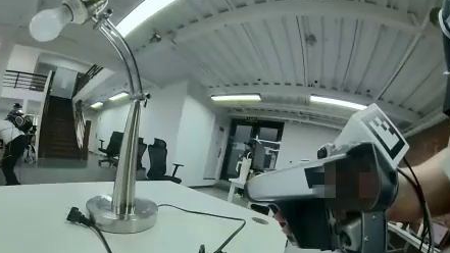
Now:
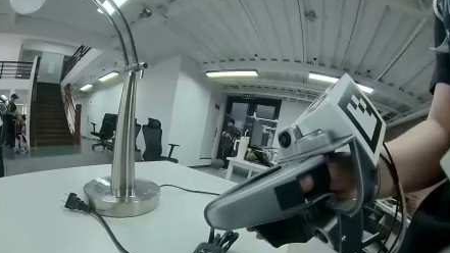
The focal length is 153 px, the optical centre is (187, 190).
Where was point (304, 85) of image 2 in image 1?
[306, 107]
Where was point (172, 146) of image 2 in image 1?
[177, 166]
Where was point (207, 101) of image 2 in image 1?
[212, 123]
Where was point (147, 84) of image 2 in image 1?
[155, 106]
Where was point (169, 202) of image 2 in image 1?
[166, 221]
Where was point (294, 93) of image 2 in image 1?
[296, 115]
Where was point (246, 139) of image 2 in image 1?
[248, 161]
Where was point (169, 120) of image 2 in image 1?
[175, 141]
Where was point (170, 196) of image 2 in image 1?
[168, 215]
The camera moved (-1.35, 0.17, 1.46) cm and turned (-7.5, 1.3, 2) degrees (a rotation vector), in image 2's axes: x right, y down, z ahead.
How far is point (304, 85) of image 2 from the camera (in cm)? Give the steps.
Same point in image 1: (306, 107)
Lens distortion: too large to triangulate
Depth ≈ 259.9 cm
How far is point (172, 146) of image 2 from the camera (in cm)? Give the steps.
Same point in image 1: (177, 166)
Lens distortion: small
With the camera's turn undone = (177, 166) rotated by (7.5, -1.3, -2) degrees = (172, 145)
Disparity in y = 145 - 146 = -1 px, too small to triangulate
Depth ≈ 290.8 cm
